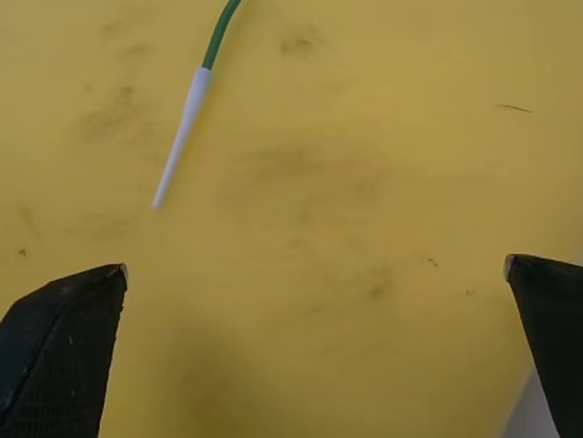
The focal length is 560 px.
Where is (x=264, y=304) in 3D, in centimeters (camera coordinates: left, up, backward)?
(0.6, -1.9, -12.5)

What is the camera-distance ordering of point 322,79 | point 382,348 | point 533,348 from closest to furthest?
point 533,348 → point 382,348 → point 322,79

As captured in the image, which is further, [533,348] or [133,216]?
[133,216]

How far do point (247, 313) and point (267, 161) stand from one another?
4.0cm

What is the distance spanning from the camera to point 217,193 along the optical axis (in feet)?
0.460

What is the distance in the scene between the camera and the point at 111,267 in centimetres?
9.7

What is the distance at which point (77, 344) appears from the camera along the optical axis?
77mm

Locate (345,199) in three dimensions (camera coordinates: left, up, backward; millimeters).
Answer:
(-13, 5, -136)

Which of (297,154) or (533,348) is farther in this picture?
(297,154)

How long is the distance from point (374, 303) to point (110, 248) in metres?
0.066

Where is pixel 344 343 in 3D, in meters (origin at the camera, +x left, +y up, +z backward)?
(-0.011, -0.027, -0.120)

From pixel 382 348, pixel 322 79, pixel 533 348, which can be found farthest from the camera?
pixel 322 79

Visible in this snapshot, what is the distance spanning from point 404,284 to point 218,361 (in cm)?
4.4

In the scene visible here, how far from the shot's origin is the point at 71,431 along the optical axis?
0.074 m

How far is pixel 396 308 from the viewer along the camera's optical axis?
0.123m

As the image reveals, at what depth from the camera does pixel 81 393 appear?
0.257ft

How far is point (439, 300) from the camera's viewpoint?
0.123 m

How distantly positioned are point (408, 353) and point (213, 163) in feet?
0.221

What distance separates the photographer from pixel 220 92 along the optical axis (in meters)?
0.153

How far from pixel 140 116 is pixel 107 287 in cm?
7.5

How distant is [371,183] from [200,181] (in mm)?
43

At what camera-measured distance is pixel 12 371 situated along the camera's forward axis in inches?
2.44
